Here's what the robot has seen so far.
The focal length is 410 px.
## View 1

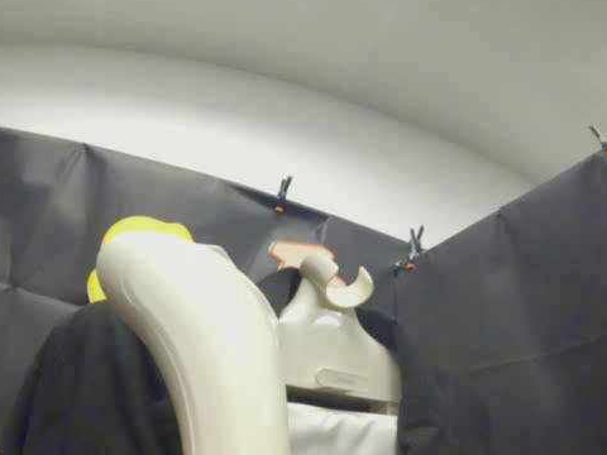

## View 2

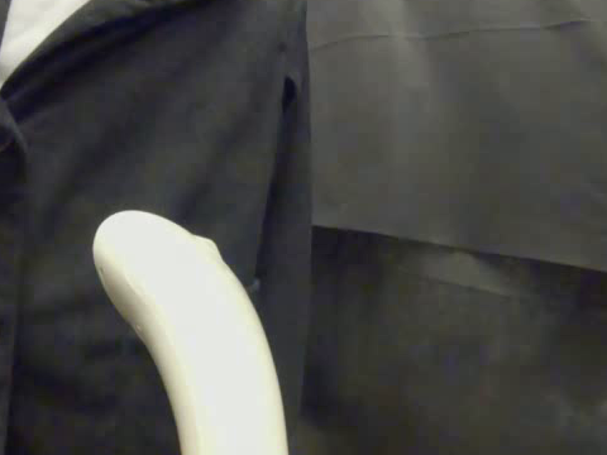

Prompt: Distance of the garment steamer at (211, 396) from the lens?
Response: 9.9cm

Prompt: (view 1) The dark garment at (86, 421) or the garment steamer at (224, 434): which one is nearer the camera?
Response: The garment steamer

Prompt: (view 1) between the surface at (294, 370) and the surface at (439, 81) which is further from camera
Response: The surface at (439, 81)

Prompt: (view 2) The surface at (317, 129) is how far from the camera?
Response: 66.9cm

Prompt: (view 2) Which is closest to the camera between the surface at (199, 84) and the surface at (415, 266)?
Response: The surface at (199, 84)

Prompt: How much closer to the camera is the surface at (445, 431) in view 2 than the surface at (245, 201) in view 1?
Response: 52.7cm

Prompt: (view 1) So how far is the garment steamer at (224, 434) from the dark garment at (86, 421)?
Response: 14.6cm

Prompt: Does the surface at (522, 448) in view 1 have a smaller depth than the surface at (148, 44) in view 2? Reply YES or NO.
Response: NO

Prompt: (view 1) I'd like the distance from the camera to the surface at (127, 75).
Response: 156.9cm

